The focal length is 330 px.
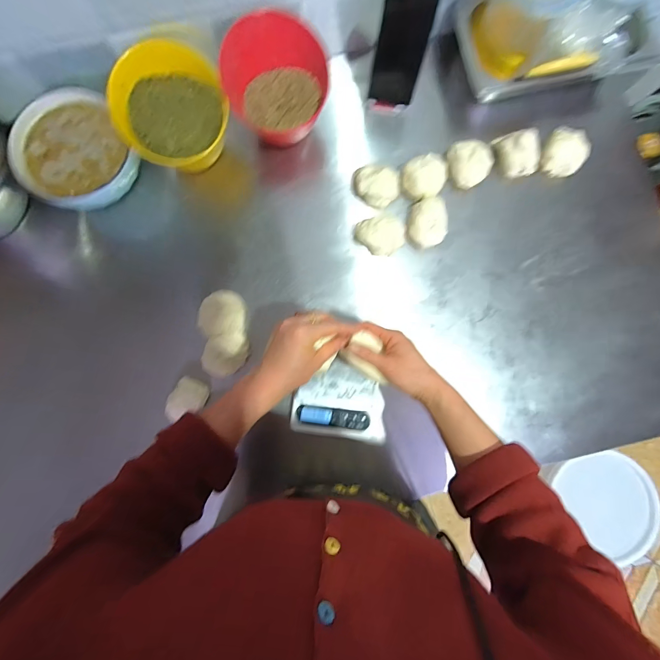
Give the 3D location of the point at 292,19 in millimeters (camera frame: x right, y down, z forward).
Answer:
(-53, -434, 467)

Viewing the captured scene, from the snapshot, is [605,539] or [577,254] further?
[605,539]

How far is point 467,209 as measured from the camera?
59.5 centimetres

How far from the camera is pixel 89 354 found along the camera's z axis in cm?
69.9

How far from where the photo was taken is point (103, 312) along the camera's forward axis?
703mm

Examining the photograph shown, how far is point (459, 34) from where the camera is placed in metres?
0.558

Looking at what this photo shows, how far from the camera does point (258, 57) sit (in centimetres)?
49.6

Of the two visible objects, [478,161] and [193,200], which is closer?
[478,161]

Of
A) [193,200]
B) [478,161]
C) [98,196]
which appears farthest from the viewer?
[193,200]

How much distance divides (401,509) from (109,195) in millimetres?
631

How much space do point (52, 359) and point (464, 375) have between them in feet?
2.568

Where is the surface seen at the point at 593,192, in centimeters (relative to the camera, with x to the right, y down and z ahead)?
(46.0, -24.0, 58.5)

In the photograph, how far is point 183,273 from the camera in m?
0.755

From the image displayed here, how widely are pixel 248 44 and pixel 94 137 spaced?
289mm

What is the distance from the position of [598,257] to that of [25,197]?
97.3 centimetres

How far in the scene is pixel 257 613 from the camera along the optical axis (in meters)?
0.193

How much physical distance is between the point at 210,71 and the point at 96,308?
19.51 inches

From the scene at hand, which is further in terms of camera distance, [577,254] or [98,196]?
[577,254]

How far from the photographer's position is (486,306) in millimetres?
567

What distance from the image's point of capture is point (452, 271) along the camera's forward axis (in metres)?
0.585

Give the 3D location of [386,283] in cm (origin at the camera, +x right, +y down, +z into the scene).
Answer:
(10.1, -8.3, 60.3)

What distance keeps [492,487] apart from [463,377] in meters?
0.245

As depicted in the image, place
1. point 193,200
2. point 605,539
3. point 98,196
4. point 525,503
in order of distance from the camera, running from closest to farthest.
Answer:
point 525,503
point 98,196
point 193,200
point 605,539
